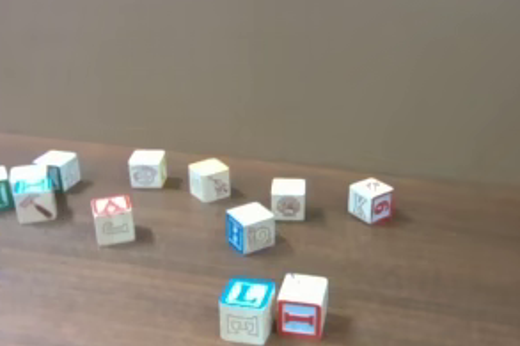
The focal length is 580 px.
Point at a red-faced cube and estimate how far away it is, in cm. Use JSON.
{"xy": [300, 311], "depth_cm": 37.8}
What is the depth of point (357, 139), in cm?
62.6
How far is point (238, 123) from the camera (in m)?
0.64
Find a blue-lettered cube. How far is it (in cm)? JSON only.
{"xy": [249, 293], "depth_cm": 37.9}
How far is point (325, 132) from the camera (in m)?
0.63
